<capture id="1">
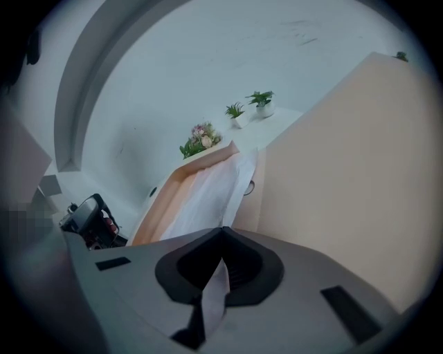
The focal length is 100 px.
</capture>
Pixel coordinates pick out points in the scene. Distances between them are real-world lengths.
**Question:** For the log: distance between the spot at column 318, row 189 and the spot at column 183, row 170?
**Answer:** 31.2 cm

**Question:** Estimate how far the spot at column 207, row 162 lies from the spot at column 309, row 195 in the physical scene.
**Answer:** 22.1 cm

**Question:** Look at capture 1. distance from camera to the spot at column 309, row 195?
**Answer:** 10.8 cm

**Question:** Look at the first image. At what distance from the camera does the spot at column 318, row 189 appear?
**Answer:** 10.5 cm

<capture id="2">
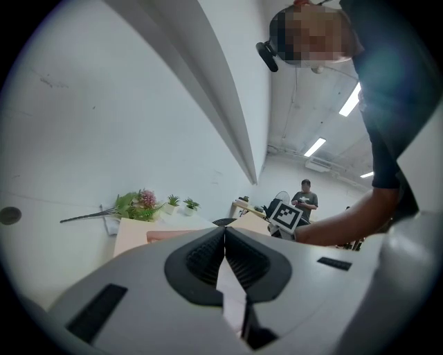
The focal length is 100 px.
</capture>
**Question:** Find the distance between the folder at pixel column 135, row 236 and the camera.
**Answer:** 15.7 cm

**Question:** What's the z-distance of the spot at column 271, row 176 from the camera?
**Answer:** 409.7 cm

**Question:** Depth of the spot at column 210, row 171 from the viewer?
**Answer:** 83.4 cm

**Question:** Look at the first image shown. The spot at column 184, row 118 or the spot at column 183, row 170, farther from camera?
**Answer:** the spot at column 184, row 118

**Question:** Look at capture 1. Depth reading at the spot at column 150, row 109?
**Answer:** 34.5 cm

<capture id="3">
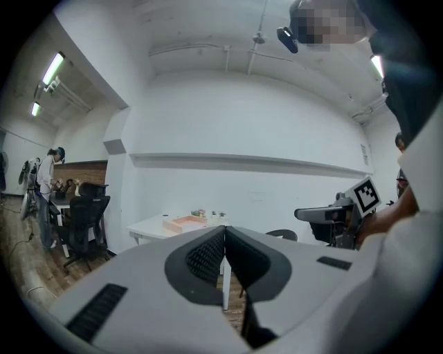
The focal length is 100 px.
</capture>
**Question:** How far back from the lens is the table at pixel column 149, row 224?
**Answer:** 75.0 cm

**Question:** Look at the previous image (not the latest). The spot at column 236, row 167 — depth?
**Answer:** 146.6 cm

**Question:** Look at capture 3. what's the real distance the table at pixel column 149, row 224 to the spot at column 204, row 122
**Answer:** 123.3 cm

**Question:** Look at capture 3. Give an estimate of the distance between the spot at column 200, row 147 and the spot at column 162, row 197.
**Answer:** 77.2 cm

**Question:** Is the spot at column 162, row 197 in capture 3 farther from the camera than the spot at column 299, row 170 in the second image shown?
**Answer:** no

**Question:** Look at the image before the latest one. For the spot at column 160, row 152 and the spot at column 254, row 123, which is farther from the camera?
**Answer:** the spot at column 254, row 123

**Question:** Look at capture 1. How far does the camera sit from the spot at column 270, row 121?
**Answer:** 28.5 cm

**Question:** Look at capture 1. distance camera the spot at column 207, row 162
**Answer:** 26.2 cm

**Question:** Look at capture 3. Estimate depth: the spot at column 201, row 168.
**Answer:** 125.9 cm

